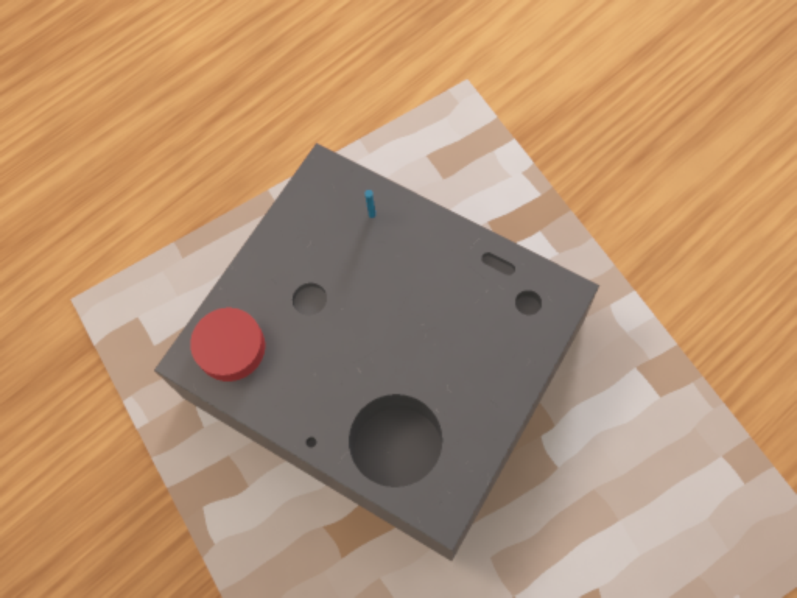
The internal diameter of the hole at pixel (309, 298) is 2 centimetres.
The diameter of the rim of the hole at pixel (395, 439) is 5 centimetres.
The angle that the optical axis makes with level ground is 68°.
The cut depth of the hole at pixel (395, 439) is 3 centimetres.
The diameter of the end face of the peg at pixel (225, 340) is 4 centimetres.
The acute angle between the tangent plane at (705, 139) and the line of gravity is 90°.
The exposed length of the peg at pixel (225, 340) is 1 centimetre.
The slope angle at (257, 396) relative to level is 0°.
